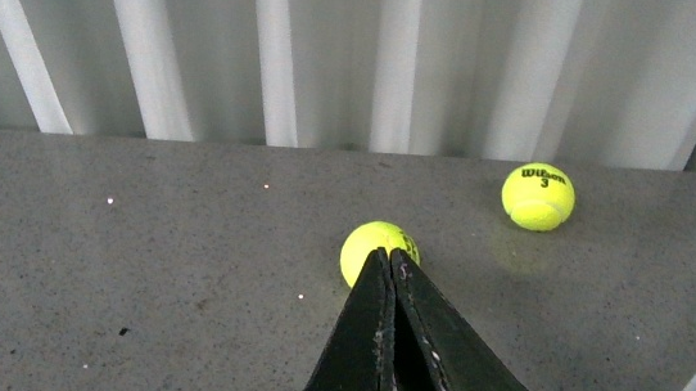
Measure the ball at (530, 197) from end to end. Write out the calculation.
Real size ≈ 6.9 cm
Edges: (502, 197), (574, 197)
Size in the image = 574 - 502 = 72 px
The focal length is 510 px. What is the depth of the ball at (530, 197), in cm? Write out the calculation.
Distance from the camera = focal length · real size / size in the image = 510 · 6.9 / 72 = 48.9 cm
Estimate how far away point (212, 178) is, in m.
0.60
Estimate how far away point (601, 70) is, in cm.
58.1
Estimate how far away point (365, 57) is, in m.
0.58
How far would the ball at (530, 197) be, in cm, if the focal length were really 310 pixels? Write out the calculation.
Distance from the camera = focal length · real size / size in the image = 310 · 6.9 / 72 = 29.7 cm
